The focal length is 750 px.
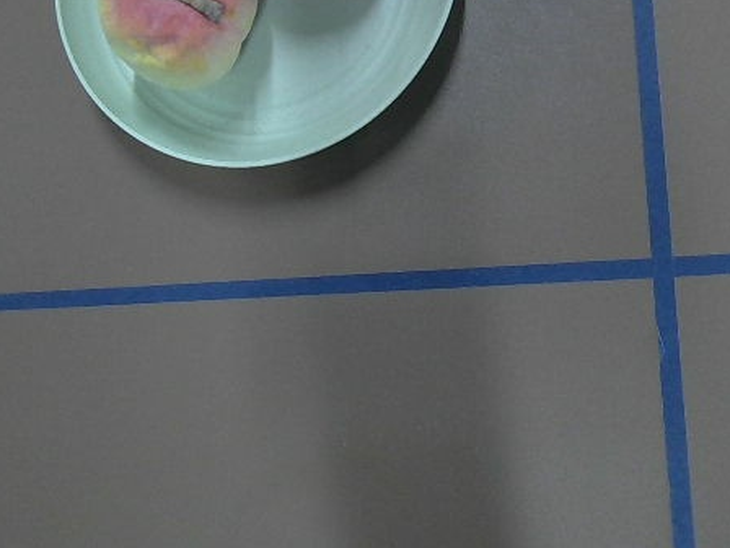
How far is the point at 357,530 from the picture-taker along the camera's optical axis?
0.406 meters

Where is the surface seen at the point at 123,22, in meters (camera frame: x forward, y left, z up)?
(0.361, 0.118, 0.123)

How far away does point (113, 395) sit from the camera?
43.4 cm

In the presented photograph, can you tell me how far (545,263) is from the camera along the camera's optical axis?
39.2 cm

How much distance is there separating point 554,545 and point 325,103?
0.260 meters

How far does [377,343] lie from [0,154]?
255 mm

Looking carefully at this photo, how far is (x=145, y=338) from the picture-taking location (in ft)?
1.415

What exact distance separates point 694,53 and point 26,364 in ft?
1.341

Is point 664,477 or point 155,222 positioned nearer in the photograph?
point 664,477

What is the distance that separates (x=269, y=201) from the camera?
42.0 centimetres

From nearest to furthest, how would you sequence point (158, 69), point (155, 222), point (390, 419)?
point (158, 69) → point (390, 419) → point (155, 222)

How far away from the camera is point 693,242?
37.9 cm

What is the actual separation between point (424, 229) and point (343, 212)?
0.151 feet

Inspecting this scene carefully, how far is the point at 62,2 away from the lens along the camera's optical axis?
0.417 metres

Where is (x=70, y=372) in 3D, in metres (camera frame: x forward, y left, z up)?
(0.439, 0.170, -0.057)

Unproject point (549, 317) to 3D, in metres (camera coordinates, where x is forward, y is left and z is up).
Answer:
(0.391, -0.096, -0.022)

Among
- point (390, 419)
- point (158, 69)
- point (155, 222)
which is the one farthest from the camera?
point (155, 222)

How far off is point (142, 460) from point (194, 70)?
8.56 inches

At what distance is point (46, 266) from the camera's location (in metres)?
0.444

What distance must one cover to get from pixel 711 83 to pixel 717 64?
0.42 inches

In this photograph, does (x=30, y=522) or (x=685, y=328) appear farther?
(x=30, y=522)

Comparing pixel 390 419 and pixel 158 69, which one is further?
pixel 390 419

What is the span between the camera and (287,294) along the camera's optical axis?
0.417 m
